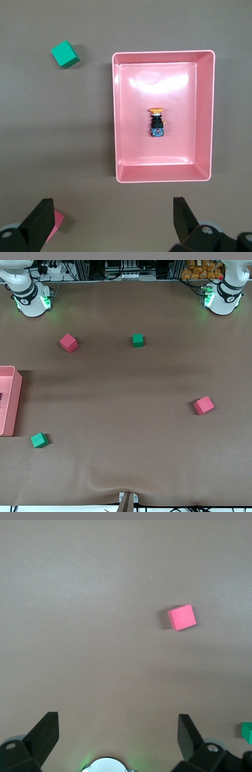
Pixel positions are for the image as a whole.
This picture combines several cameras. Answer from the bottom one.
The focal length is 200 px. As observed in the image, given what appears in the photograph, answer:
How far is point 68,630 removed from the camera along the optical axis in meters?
0.657

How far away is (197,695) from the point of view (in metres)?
0.673

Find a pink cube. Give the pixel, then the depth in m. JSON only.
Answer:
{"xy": [181, 617], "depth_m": 0.575}

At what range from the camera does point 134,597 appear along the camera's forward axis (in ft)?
2.062

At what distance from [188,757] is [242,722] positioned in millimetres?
734

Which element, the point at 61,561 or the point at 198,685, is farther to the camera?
the point at 198,685

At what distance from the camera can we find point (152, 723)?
0.700 m

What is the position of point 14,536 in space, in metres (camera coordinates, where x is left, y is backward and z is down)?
(0.333, -0.615, -0.327)

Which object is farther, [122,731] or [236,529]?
[122,731]

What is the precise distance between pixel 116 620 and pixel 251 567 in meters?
0.434

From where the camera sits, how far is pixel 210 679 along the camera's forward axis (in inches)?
26.05

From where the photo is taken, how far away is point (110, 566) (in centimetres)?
61.7

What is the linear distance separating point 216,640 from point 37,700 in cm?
63.1

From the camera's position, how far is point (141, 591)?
24.59 inches

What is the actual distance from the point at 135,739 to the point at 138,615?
43.3 centimetres

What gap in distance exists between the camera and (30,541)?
2.018 feet

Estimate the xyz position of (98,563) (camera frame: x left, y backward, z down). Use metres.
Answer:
(0.081, -0.617, -0.248)
